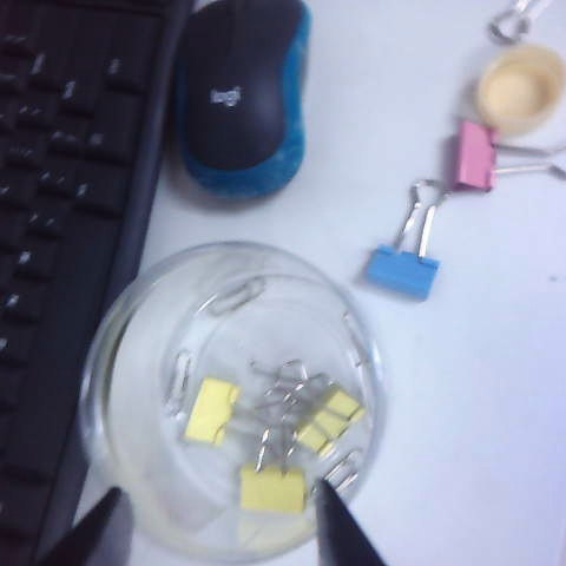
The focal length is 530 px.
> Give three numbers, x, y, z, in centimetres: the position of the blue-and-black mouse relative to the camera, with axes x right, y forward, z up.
(-1.2, 21.0, 7.4)
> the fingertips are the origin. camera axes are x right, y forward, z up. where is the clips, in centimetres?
(0.9, 12.2, -4.5)
